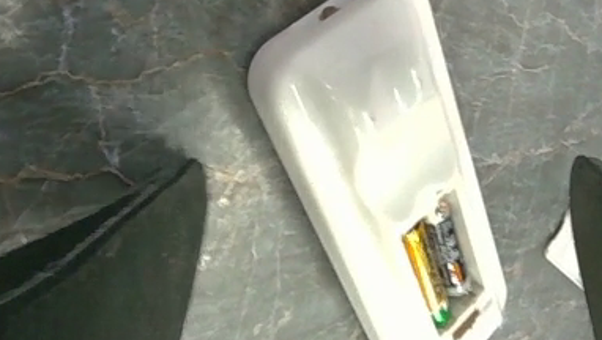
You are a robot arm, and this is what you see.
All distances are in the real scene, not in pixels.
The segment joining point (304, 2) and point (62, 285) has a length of 89 mm.
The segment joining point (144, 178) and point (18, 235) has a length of 26 mm.
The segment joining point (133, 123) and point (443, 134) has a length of 76 mm.
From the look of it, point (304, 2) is 157 mm from the camera.
